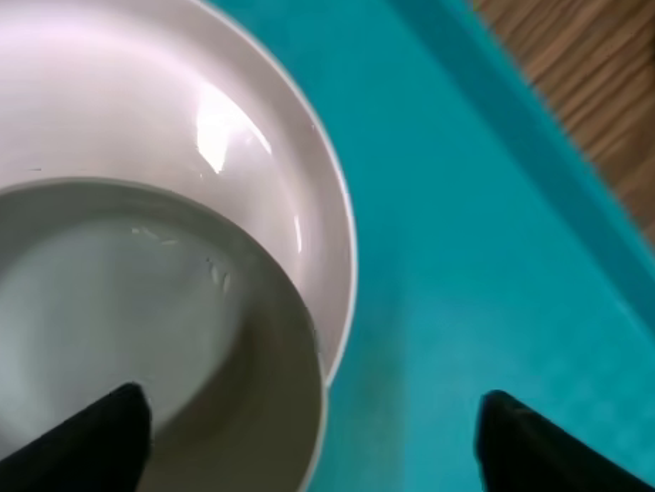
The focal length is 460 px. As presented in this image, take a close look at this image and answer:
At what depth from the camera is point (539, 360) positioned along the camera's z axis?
0.203m

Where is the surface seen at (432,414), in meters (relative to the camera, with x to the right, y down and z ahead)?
(0.044, 0.071, 0.195)

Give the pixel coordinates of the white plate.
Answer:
(145, 87)

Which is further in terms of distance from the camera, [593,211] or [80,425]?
[593,211]

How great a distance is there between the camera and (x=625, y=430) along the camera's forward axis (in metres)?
0.216

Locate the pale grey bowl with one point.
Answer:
(71, 316)

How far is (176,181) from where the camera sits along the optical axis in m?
0.159

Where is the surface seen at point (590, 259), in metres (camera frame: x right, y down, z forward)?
(0.113, 0.006, 0.201)

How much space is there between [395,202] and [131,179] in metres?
0.098

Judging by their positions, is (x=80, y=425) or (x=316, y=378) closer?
(x=80, y=425)

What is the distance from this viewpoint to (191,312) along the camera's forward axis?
0.164 meters

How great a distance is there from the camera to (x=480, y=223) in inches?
7.49

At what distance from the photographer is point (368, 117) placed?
0.579 feet

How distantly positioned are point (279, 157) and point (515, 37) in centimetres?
11.0

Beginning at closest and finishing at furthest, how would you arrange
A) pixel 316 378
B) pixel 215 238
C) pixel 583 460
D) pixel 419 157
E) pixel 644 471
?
pixel 583 460 < pixel 316 378 < pixel 215 238 < pixel 419 157 < pixel 644 471

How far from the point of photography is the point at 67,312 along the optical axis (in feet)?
0.510

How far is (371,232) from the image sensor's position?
181 millimetres

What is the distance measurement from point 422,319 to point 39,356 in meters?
0.142

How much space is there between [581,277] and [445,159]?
82 mm
